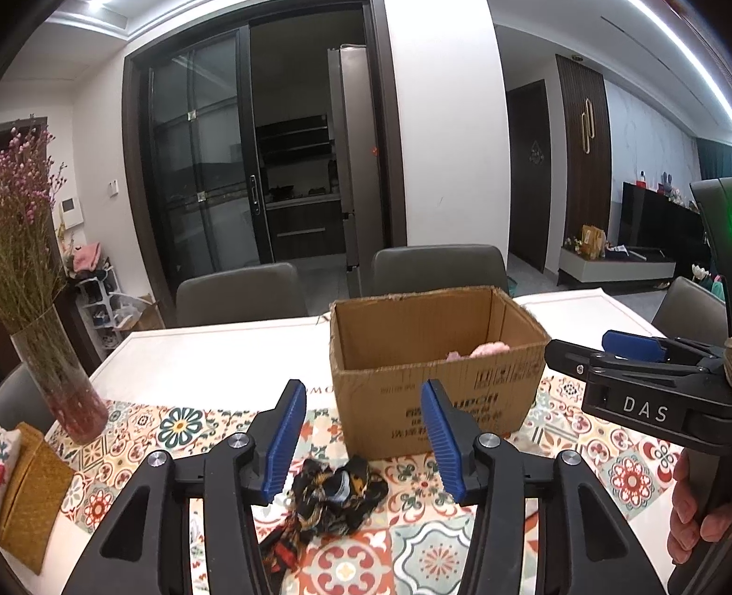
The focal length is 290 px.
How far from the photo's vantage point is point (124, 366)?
0.510 meters

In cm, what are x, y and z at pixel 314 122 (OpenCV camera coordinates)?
(-59.2, -206.9, 291.9)

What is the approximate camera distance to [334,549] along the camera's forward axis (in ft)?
0.682

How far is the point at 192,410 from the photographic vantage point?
39.8 cm

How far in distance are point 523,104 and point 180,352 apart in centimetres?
366.7

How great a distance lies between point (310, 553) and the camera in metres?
0.203

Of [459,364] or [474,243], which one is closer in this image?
[459,364]

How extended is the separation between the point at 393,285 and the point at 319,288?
2.081 metres

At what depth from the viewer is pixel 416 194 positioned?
1352 millimetres

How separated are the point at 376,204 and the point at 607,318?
1300 millimetres

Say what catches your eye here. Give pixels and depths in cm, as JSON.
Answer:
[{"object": "dark scarf", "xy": [335, 490], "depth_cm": 22.6}]

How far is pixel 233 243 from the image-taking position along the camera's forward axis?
59.92 inches

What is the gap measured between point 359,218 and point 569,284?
2.088m

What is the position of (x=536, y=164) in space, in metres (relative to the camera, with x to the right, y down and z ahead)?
(1.852, -1.480, 2.513)

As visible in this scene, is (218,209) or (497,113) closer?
(497,113)

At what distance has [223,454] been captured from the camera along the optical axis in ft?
0.220

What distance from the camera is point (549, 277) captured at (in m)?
2.579

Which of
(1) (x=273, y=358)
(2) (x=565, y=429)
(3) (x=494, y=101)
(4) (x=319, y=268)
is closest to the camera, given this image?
(2) (x=565, y=429)
